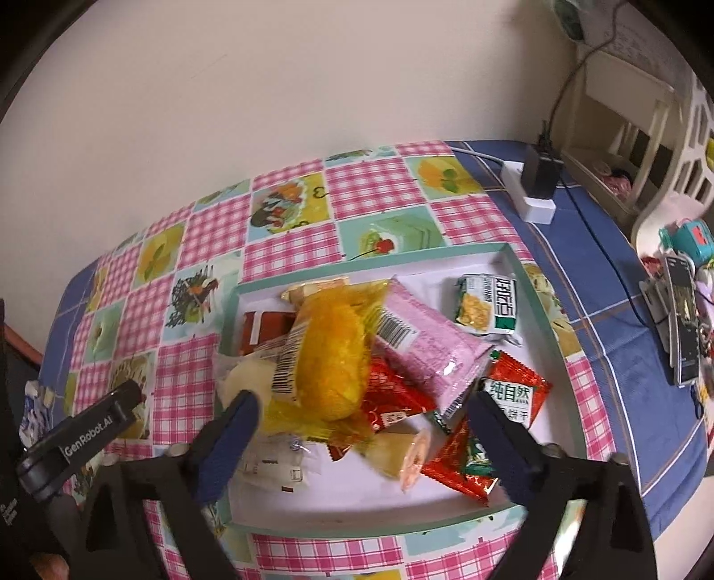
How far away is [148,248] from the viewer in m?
0.382

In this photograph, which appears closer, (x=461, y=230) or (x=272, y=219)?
(x=461, y=230)

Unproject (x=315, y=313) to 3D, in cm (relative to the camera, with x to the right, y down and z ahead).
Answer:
(-2.7, 0.0, 15.6)

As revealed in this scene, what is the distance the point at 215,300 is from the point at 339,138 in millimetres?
326

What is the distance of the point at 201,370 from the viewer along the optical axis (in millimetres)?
255

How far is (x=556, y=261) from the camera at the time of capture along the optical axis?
0.263 meters

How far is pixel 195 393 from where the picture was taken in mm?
242

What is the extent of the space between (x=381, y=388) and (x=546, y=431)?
15.1 centimetres

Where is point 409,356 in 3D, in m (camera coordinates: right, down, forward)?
(0.032, 0.028, 0.178)

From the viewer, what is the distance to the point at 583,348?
20.8 centimetres

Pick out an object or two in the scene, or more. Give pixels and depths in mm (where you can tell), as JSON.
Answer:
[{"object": "clear yellow wrapper", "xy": [333, 357]}, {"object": "small green-and-white biscuit pack", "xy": [489, 310], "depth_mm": 213}, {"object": "long pink packet", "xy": [429, 339], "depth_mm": 177}, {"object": "pale round bun", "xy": [243, 379], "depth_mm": 170}, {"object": "black plug", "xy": [538, 188], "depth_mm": 266}]

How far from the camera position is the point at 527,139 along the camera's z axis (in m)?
0.416

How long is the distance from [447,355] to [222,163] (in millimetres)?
465

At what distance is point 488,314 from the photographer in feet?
0.692

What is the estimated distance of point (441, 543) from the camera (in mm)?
150

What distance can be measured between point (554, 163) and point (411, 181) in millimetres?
206

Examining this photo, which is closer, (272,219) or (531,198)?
(531,198)

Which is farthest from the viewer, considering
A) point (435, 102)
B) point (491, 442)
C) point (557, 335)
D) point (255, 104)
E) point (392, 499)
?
point (435, 102)
